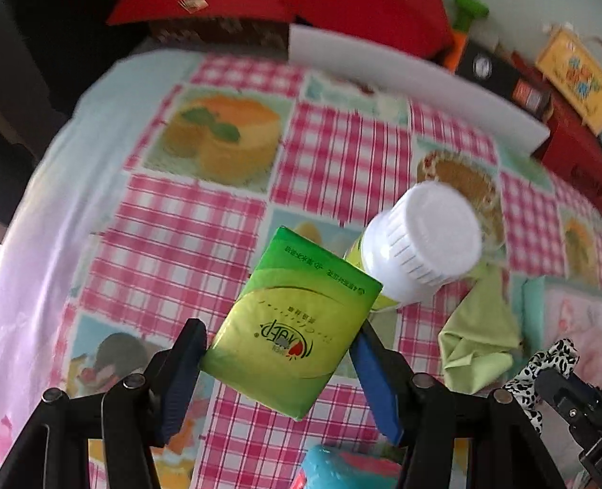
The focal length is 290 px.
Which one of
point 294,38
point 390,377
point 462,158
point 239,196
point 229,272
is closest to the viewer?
point 390,377

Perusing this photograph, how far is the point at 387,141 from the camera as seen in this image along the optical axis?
10.70 inches

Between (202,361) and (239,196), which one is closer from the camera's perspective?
(202,361)

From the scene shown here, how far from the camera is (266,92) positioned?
0.275 metres

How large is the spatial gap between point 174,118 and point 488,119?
0.406 m

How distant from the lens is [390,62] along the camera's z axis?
308mm

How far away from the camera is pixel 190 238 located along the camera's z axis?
0.213 meters

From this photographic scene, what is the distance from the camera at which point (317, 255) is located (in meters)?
0.108

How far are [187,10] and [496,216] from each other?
0.477m

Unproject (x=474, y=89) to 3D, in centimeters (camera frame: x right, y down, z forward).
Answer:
(23.8, -20.6, 30.1)

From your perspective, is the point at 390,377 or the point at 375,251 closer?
the point at 390,377

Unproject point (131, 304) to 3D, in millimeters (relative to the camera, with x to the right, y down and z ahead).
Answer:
(-124, 44, 186)

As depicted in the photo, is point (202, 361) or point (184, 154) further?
point (184, 154)

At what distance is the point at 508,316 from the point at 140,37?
72.2 centimetres

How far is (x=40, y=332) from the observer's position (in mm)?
161

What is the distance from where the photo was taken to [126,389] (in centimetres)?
6.5

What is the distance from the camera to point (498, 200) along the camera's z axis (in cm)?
27.1

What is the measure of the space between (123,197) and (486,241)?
0.341 meters

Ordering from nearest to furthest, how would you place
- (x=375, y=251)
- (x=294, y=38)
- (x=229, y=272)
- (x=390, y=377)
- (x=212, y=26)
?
(x=390, y=377) → (x=375, y=251) → (x=229, y=272) → (x=294, y=38) → (x=212, y=26)

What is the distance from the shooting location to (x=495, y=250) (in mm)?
249

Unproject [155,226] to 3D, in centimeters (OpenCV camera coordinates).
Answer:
(-11.5, -1.5, 21.1)

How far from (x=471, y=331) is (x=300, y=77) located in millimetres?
304

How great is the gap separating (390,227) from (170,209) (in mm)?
169
